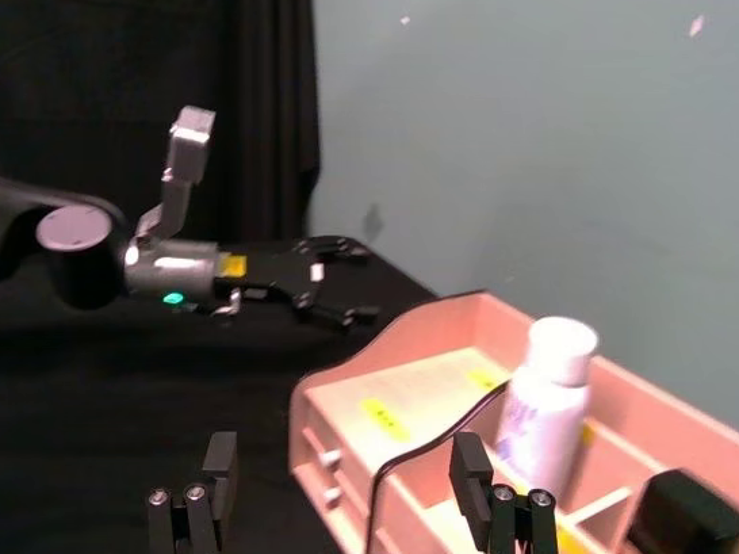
Q: Need the tall white bottle at (x=547, y=394)'s length.
A: 10.0 centimetres
